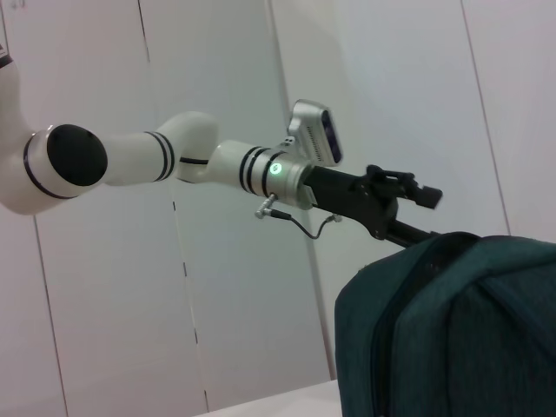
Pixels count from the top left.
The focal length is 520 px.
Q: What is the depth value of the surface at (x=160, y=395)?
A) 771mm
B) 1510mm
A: B)
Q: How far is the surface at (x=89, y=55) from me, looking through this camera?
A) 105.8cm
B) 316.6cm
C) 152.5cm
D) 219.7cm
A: C)
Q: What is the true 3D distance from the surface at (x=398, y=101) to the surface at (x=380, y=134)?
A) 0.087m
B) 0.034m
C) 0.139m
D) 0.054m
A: A)
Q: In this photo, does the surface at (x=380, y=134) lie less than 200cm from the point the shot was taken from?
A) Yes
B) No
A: A)
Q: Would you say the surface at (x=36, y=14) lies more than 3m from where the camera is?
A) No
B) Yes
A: A)
